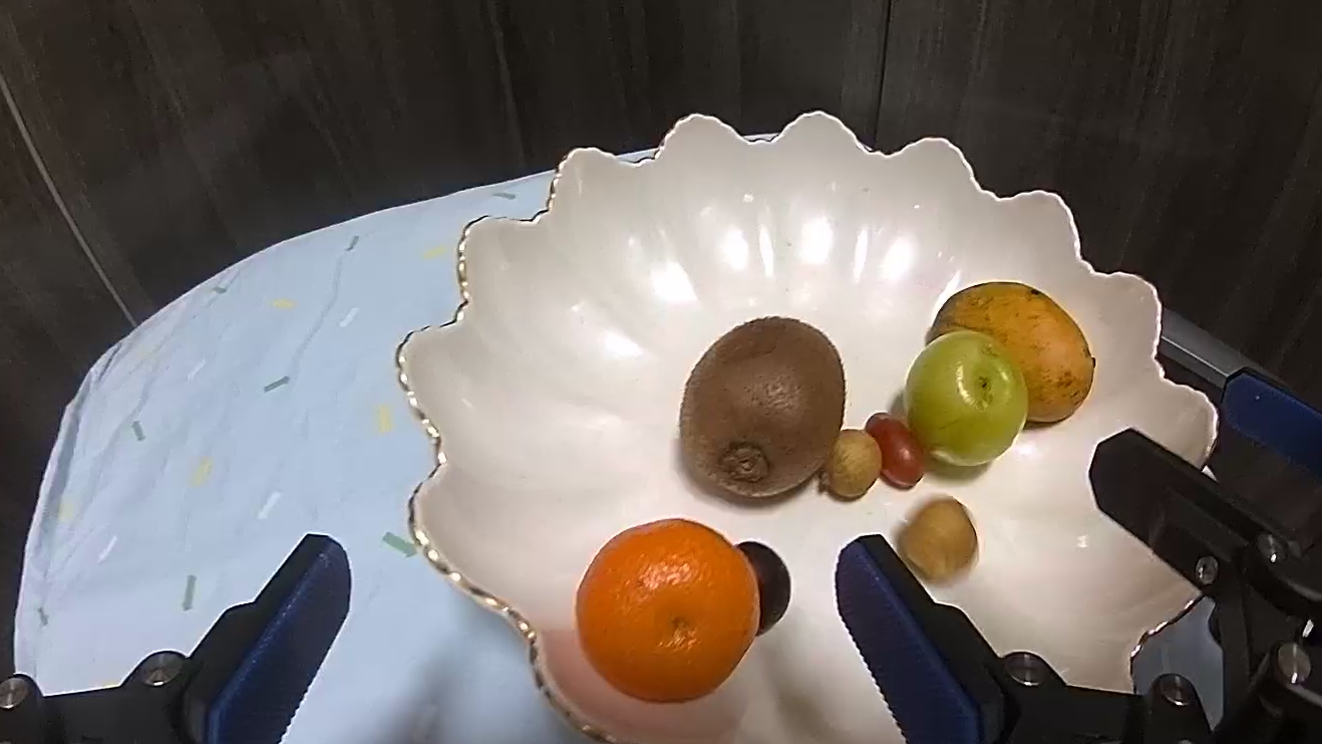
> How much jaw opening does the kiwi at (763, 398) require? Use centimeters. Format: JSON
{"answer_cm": 5.4}
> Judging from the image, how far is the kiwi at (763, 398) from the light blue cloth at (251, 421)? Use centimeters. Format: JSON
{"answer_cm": 23.5}
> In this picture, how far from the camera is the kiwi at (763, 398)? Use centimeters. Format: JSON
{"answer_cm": 18.3}
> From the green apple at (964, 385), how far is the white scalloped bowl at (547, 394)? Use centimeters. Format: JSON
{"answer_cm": 15.4}
